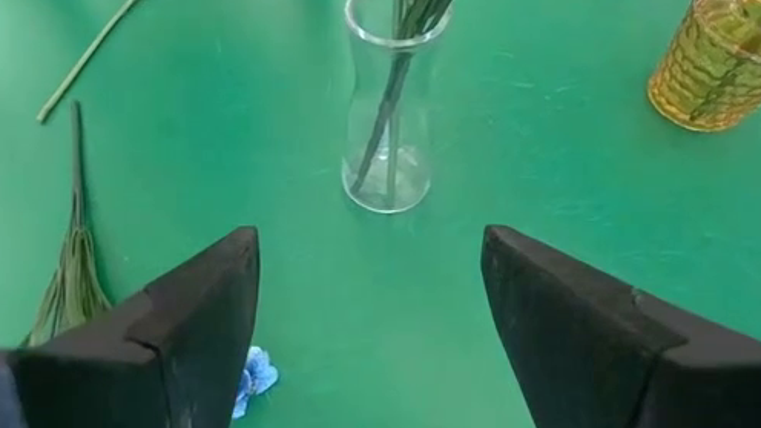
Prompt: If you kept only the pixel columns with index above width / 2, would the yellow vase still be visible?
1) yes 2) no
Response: 1) yes

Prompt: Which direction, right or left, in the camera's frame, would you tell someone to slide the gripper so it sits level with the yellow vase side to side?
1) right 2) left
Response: 1) right

